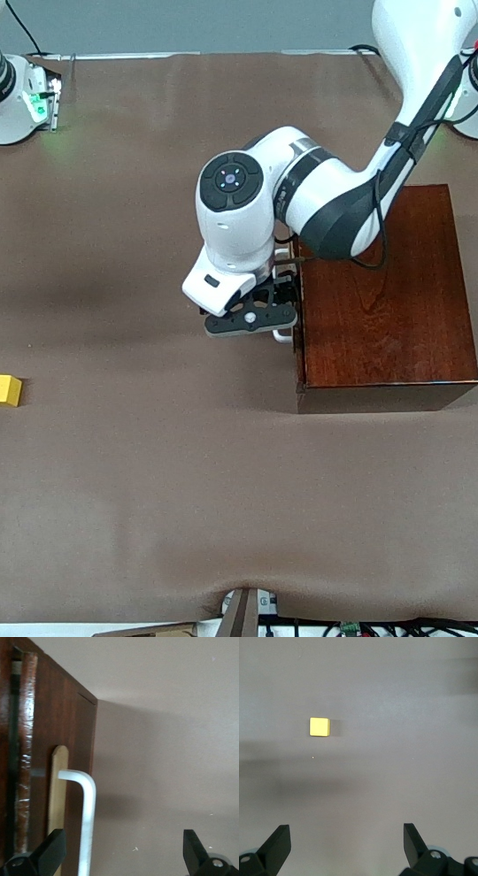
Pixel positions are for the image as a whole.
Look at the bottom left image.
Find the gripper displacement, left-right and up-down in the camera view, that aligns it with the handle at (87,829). It needs 1.2 inches to the left and 0.2 inches up.
